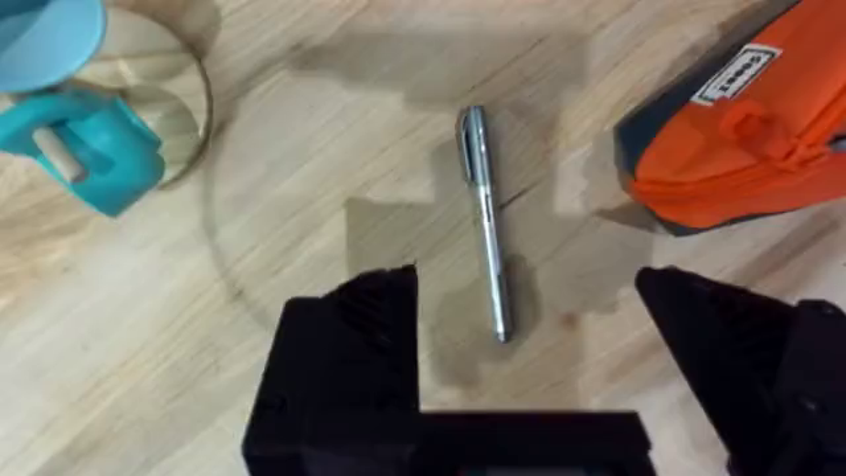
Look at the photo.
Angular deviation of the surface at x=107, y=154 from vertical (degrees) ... 41°
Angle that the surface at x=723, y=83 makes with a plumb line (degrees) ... 11°
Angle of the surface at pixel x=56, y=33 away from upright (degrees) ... 77°
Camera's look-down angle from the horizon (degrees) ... 80°
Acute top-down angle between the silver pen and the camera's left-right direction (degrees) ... 79°
